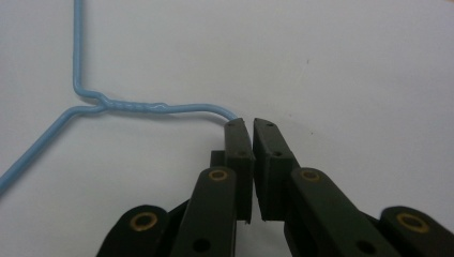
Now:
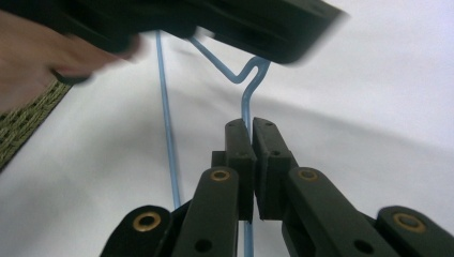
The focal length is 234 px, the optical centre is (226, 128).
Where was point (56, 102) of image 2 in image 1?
out of view
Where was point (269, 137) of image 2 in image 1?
on the gripper
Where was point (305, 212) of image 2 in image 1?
on the gripper
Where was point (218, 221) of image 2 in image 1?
on the gripper
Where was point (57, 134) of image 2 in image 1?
out of view
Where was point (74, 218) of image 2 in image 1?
out of view
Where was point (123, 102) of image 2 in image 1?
out of view
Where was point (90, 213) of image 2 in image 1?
out of view
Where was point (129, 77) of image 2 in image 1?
out of view
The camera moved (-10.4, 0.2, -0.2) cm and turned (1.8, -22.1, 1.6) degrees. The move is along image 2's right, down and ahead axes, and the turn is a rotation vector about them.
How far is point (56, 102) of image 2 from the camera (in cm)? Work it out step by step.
Same point in image 1: out of view, so can't triangulate
Depth ≈ 29.1 cm
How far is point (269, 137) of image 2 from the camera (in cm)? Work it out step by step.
Same point in image 1: it moves with the camera, so can't triangulate
Depth ≈ 9.1 cm
